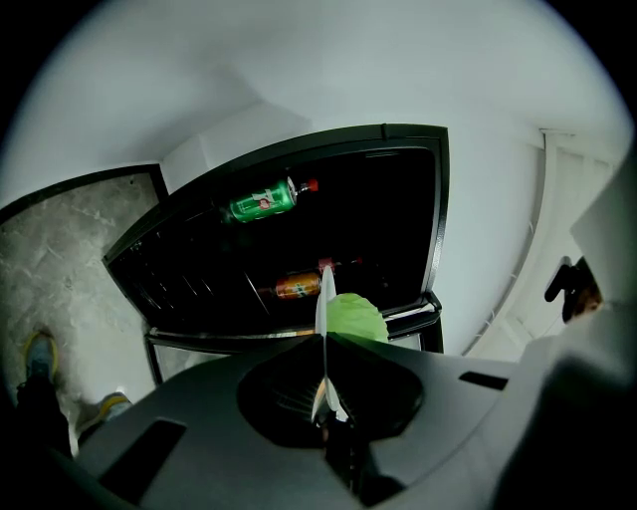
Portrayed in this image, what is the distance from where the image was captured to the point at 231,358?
5.0 centimetres

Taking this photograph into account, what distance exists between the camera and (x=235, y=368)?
0.143 ft

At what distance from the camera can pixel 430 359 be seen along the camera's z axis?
0.152 ft

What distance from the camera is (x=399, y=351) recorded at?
0.057m

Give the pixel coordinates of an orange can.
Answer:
(300,286)

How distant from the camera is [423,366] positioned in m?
0.043

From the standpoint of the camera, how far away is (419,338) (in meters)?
0.288

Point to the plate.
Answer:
(320, 299)

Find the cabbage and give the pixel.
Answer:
(355, 317)

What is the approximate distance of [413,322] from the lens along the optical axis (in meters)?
0.282
